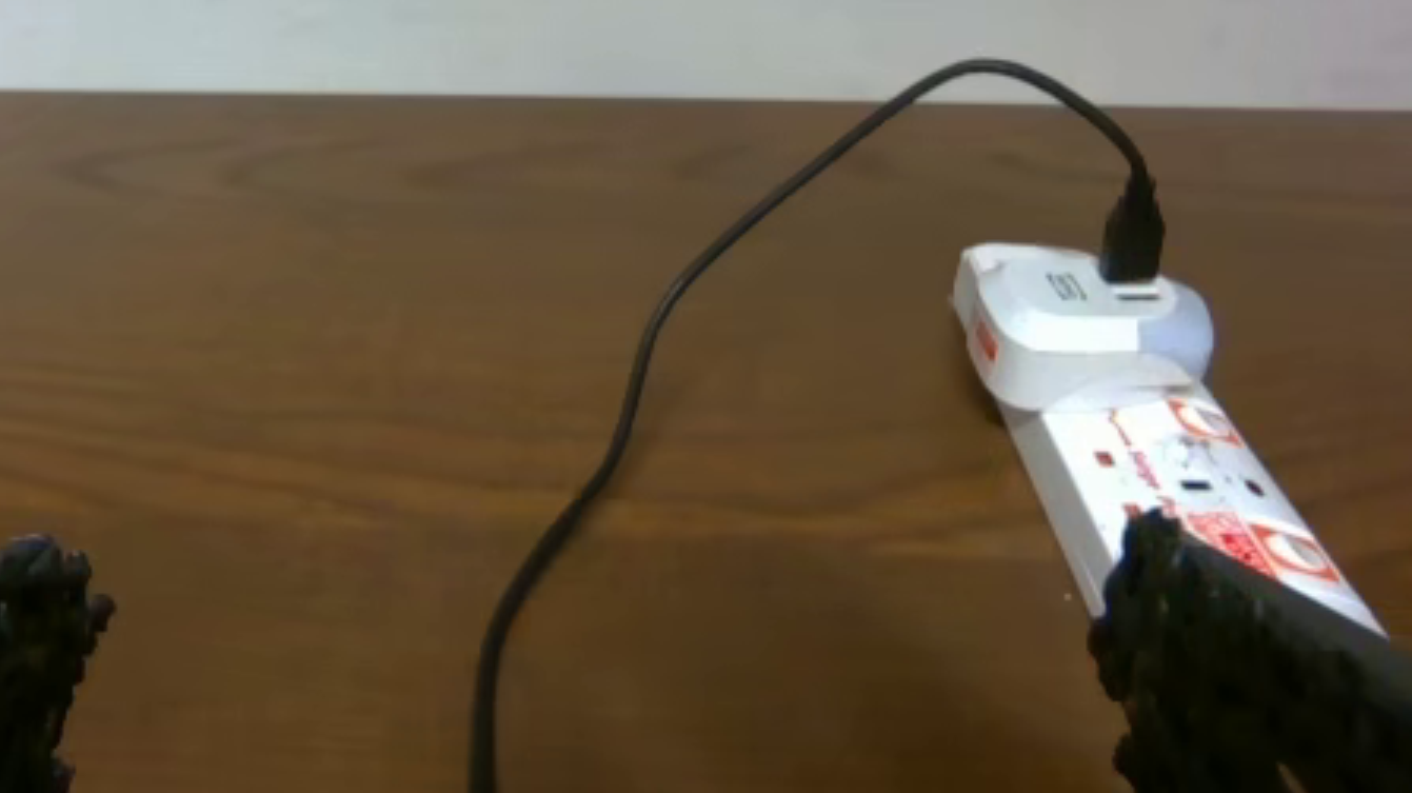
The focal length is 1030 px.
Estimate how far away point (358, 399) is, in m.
0.381
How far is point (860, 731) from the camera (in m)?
0.261
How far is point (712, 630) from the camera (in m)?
0.289
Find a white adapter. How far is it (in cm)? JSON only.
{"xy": [1091, 352], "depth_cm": 31.9}
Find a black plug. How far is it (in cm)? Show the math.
Pixel: (1132, 241)
Opposite edges: (1125, 282), (1143, 176)
Size in pixels = √((1143 − 1125)² + (282 − 176)²) = 108 px
Physical size ≈ 3.5 cm
Depth = focal length × physical size / size in pixels = 1030 × 3.5 / 108 = 33.4 cm
